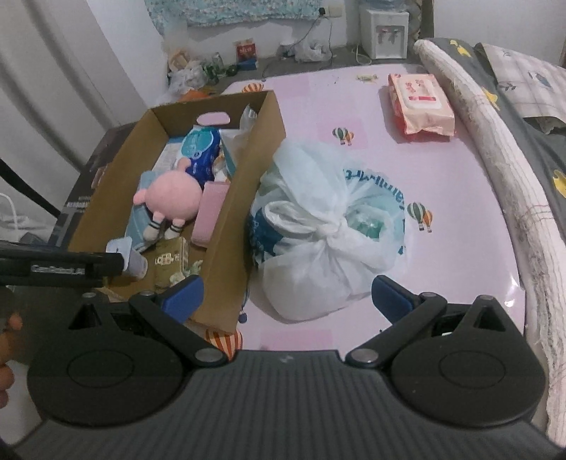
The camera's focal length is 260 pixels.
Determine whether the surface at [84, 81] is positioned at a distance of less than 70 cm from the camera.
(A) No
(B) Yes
(A) No

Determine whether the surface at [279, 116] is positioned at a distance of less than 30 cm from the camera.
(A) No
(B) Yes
(A) No

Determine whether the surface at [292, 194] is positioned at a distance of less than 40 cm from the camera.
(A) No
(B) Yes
(B) Yes

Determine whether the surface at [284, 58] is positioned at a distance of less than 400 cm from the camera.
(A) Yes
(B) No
(A) Yes

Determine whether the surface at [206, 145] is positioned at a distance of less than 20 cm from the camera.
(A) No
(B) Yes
(A) No

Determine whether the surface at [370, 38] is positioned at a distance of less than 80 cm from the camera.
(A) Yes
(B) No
(B) No

